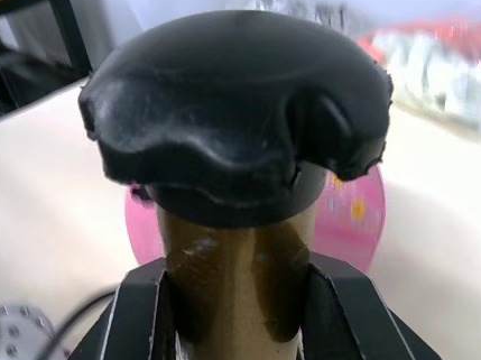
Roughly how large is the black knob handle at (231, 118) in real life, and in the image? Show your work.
Real size: about 4.4 cm
Opposite edges: (83, 118), (388, 118)
Size in pixels = 388 - 83 = 305 px
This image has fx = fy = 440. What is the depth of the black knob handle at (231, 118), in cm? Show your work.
Distance from the camera = focal length * real size / size in pixels = 440 * 4.4 / 305 = 6.3 cm
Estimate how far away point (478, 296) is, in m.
0.320
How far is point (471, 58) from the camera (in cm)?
47.6
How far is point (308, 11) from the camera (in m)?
0.640
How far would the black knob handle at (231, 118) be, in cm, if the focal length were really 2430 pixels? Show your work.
Distance from the camera = focal length * real size / size in pixels = 2430 * 4.4 / 305 = 35.1 cm
